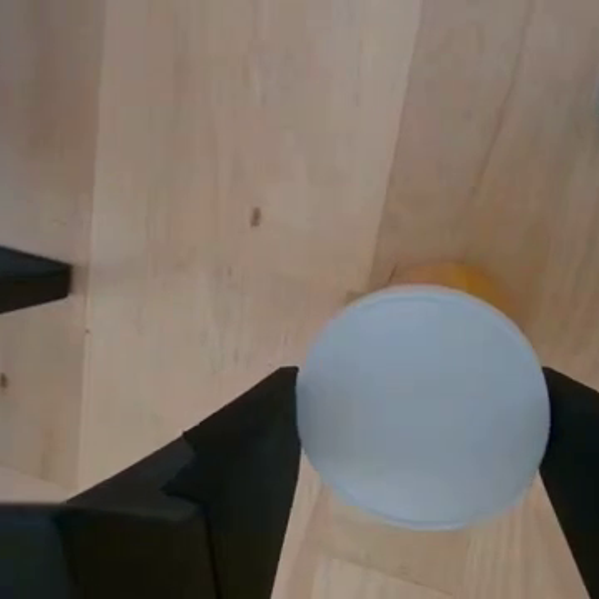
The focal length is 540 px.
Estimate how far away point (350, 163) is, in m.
0.151
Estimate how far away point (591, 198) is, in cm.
14.1
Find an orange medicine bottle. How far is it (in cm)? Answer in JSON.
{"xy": [421, 405], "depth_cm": 9.1}
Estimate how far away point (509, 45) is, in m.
0.137
